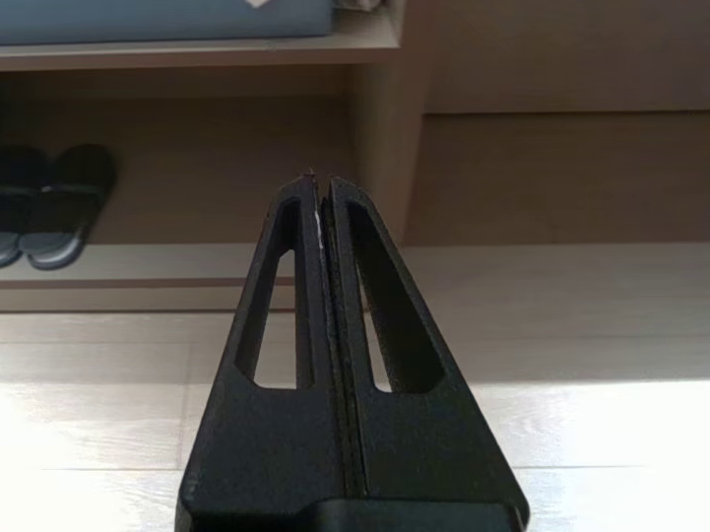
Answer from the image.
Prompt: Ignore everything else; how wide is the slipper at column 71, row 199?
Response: approx. 10 centimeters

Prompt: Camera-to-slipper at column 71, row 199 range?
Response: approx. 101 centimeters

